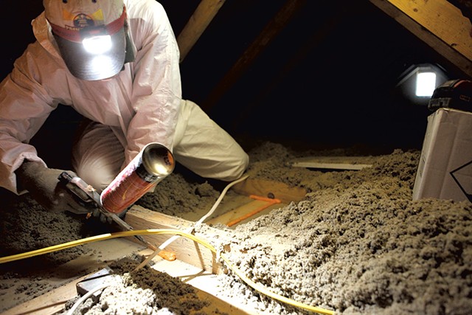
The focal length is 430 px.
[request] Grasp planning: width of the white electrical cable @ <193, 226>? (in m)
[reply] Approximately 0.01 m.
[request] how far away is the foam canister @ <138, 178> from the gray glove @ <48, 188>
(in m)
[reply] Approximately 0.40 m.
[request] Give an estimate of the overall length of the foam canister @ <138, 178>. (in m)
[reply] Approximately 0.26 m.
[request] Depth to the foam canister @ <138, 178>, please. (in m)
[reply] Approximately 1.29 m.
